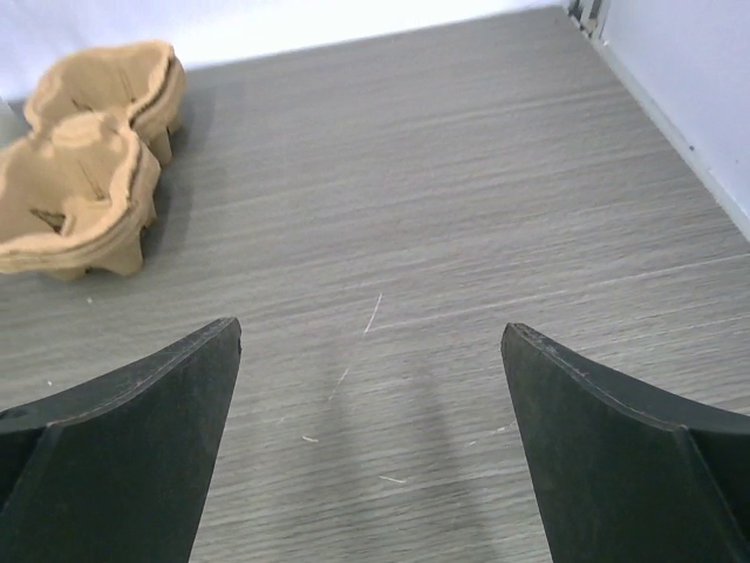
- Can you tell how far the brown moulded cardboard cup carrier at column 79, row 181 is from the camera?
- Approximately 318 millimetres.
- Give the horizontal offset in the image from the fingertips to the brown moulded cardboard cup carrier at column 79, row 181.
- Probably 206 millimetres to the left.
